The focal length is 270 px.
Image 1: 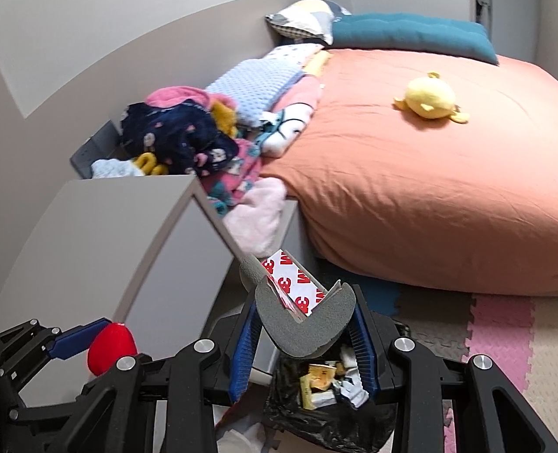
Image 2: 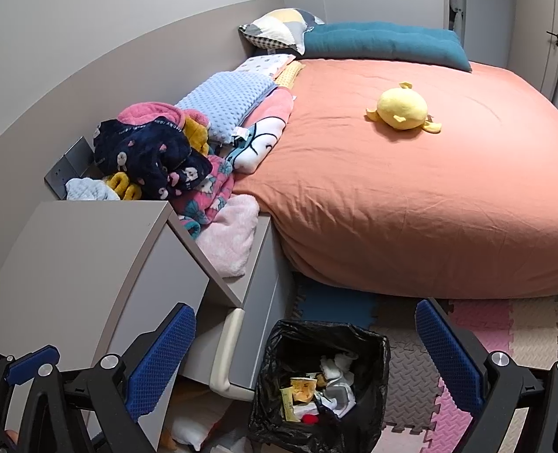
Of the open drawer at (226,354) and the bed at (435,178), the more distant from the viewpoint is the bed.
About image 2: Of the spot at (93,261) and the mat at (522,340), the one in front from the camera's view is the spot at (93,261).
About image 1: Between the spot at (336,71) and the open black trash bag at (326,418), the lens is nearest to the open black trash bag at (326,418).
